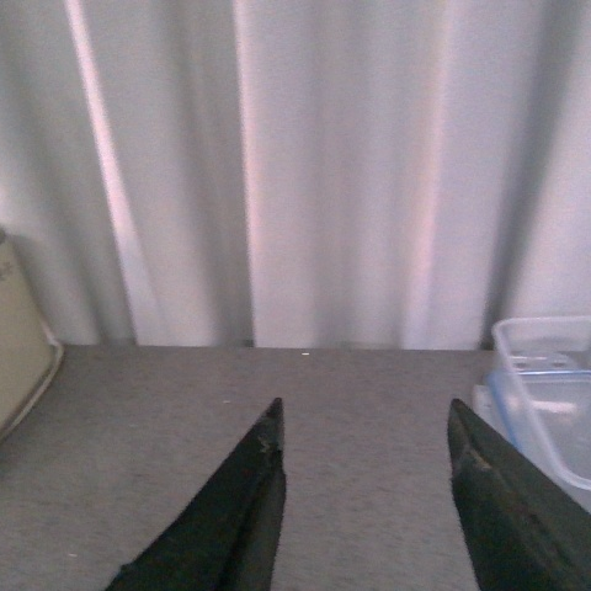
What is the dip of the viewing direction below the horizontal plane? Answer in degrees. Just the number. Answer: 29
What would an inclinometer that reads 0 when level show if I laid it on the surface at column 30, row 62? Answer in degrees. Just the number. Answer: 88
